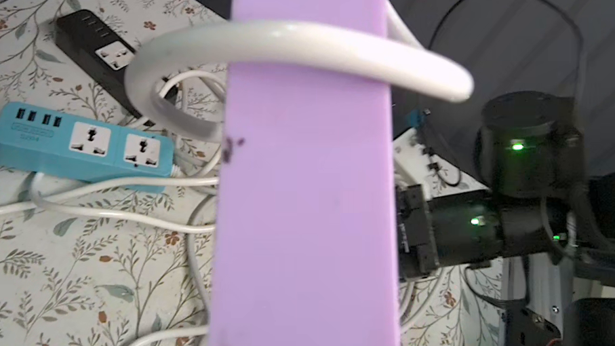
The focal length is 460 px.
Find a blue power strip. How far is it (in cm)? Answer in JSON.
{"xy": [68, 146], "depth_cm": 42.9}
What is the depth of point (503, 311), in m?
0.560
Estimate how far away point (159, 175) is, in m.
0.461
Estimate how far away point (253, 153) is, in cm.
8.0
